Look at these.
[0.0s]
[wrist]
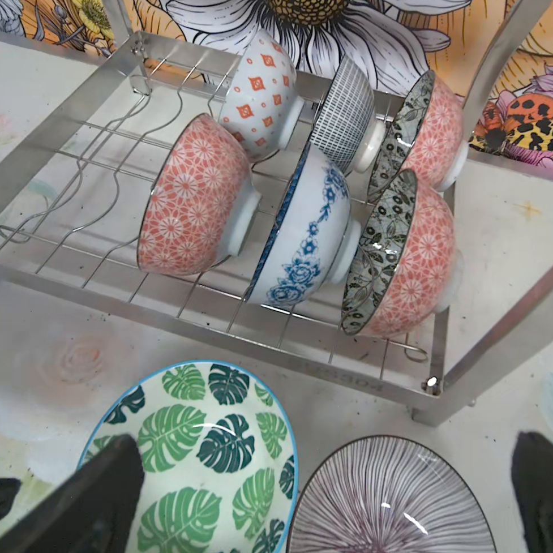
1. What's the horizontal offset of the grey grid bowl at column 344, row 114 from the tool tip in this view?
Right: 1.7 centimeters
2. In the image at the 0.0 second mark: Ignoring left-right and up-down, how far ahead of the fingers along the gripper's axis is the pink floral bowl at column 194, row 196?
About 16.1 centimeters
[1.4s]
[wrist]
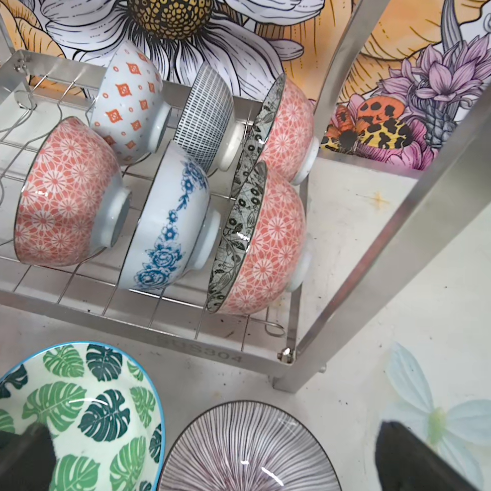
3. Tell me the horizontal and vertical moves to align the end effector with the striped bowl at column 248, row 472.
Right: 2.6 centimeters, down: 15.1 centimeters
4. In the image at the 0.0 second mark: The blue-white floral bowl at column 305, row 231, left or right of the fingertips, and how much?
Left: 1.0 centimeters
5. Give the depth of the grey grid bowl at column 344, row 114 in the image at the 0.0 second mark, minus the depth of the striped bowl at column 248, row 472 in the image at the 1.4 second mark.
6.5 centimeters
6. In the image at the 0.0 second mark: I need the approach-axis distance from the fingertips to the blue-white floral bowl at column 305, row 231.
About 14.2 centimeters
